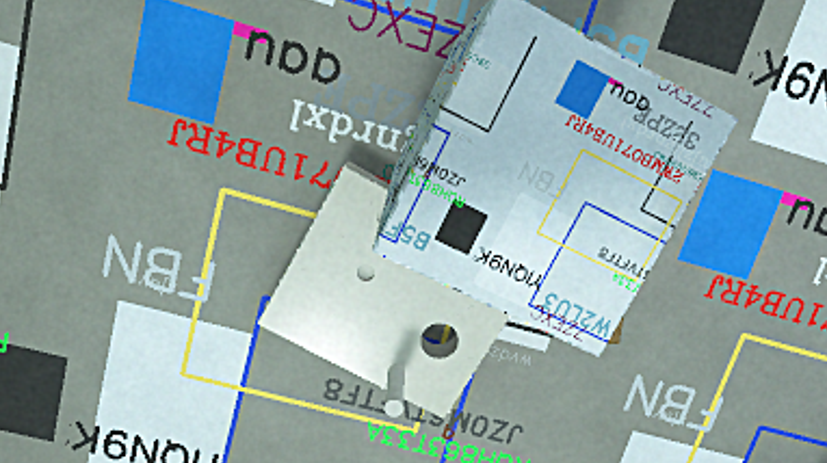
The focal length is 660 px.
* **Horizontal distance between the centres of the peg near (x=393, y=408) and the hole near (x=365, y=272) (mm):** 63
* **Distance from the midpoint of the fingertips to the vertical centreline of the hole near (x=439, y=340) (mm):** 54
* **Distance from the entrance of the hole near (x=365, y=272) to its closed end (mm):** 5
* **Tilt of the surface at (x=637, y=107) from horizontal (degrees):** 0
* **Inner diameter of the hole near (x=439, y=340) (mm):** 22
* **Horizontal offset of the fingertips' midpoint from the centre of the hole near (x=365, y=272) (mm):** 37
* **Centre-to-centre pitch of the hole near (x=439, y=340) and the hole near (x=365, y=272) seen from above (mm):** 59
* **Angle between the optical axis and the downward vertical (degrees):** 12
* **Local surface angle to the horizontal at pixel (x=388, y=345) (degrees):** 0
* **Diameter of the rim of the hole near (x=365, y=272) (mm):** 10
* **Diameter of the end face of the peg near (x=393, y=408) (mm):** 10
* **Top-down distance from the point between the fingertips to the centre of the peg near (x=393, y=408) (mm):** 75
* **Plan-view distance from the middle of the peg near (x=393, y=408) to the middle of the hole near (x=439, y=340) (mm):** 32
